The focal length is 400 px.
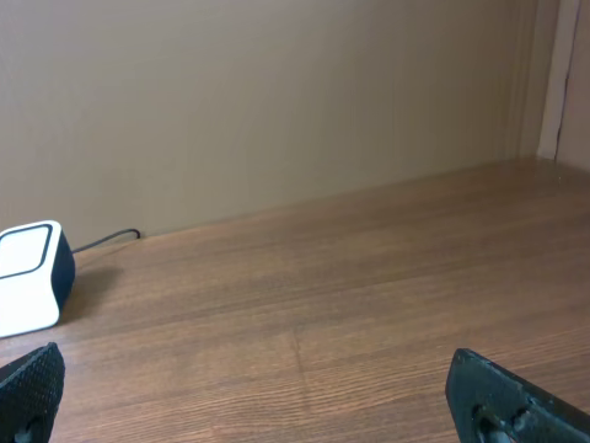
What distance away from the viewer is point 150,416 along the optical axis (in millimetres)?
308

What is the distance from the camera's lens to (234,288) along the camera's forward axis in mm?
455

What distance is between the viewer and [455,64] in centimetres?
60.2

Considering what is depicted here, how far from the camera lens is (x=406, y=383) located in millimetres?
312

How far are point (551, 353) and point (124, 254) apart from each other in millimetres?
513

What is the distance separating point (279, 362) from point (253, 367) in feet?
0.074

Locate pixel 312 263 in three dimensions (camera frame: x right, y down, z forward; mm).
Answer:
(20, 50, 480)

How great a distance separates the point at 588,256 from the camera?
428 millimetres

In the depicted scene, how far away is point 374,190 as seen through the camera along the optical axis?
646mm

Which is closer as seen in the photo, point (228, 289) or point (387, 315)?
point (387, 315)

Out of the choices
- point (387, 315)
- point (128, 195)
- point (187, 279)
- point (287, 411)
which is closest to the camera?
point (287, 411)

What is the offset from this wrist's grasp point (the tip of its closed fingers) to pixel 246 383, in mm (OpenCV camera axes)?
(-31, 100, 234)

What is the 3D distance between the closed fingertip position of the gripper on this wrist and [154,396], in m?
0.279

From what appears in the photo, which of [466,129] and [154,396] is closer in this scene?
[154,396]

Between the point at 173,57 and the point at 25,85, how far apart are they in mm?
199

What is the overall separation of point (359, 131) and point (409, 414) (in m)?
0.423

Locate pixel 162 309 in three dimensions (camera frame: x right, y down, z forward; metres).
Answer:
(-0.148, 0.099, 0.435)

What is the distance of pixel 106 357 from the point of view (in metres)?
0.375

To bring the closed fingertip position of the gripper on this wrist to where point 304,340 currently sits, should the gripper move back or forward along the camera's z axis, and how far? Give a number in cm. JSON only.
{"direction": "forward", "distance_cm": 27.1}

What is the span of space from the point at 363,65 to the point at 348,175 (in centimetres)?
16.2

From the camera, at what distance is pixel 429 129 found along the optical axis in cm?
63.6

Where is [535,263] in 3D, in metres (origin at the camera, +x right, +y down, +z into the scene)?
(0.241, 0.043, 0.426)

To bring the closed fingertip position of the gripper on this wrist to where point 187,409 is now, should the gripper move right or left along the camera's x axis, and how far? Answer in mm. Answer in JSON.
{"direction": "left", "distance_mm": 76}

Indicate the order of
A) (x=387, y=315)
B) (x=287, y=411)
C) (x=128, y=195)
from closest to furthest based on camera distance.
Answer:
(x=287, y=411) → (x=387, y=315) → (x=128, y=195)

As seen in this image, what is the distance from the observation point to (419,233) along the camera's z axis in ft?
1.673

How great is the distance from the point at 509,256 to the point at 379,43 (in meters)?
0.327

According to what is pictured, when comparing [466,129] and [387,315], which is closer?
[387,315]
